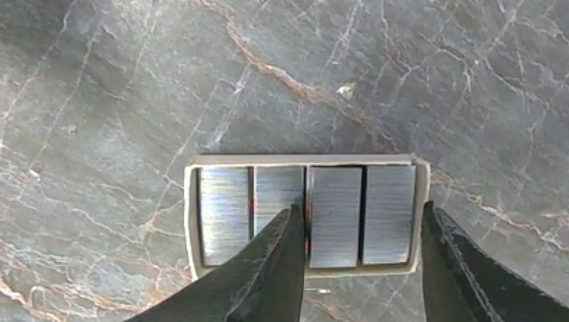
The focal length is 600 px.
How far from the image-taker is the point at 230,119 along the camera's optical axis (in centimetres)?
15.7

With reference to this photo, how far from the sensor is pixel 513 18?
0.149 meters

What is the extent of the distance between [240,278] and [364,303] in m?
0.078

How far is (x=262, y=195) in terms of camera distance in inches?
5.96

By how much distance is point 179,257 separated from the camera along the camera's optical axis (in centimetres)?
16.7

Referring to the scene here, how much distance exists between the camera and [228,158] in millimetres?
157

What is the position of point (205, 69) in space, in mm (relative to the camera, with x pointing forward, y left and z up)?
(154, 19, 23)

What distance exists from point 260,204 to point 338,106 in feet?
0.105

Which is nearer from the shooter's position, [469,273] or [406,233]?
[469,273]

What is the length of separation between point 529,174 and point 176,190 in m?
0.095

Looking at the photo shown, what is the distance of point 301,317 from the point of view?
0.560 feet

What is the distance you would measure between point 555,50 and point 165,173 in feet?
0.351

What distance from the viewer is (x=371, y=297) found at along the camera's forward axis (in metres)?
0.168

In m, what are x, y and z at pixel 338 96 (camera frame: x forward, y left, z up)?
(0.155, -0.014, 0.017)

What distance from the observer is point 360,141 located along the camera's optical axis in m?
0.158

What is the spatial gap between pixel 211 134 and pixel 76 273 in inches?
2.07

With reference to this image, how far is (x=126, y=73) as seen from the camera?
6.10 inches

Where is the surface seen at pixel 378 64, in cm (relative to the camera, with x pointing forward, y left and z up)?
(15.3, -2.4, 2.5)

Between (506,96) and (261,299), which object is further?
(506,96)

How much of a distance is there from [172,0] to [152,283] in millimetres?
75

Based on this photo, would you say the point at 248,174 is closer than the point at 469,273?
No
